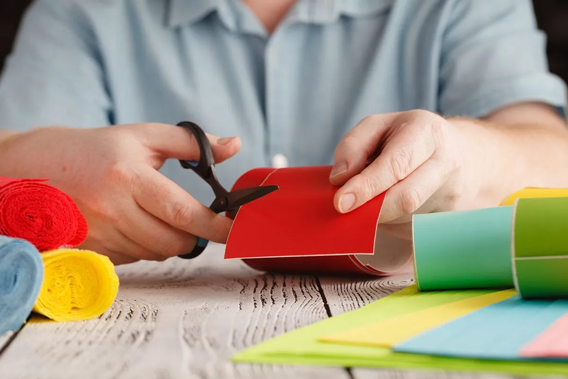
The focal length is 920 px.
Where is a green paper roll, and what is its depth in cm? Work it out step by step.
Pixel: (463, 249)
Opposite edges: (414, 254), (510, 243)
Size in pixels = sqrt((510 - 414)**2 + (254 - 243)**2) = 97 px
Real size ~ 5.8 cm
Depth = focal length * real size / size in pixels = 920 * 5.8 / 97 = 55.0 cm
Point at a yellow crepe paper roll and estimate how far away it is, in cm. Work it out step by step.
Pixel: (75, 285)
Opposite edges: (36, 302), (114, 272)
Size in pixels = sqrt((114 - 36)**2 + (302 - 272)**2) = 84 px
Real size ~ 4.8 cm
Depth = focal length * real size / size in pixels = 920 * 4.8 / 84 = 52.6 cm
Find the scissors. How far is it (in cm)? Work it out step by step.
Pixel: (218, 189)
Opposite edges: (196, 125), (207, 245)
Size in pixels = sqrt((207 - 196)**2 + (245 - 125)**2) = 121 px
Real size ~ 8.5 cm
Depth = focal length * real size / size in pixels = 920 * 8.5 / 121 = 64.6 cm
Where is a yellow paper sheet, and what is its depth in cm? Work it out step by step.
Pixel: (414, 321)
Opposite edges: (321, 340), (515, 293)
Size in pixels = sqrt((515 - 321)**2 + (340 - 293)**2) = 200 px
Real size ~ 10.2 cm
Depth = focal length * real size / size in pixels = 920 * 10.2 / 200 = 46.9 cm
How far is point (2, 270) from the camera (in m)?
0.50
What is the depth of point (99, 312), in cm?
52.9
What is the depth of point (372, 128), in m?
0.63
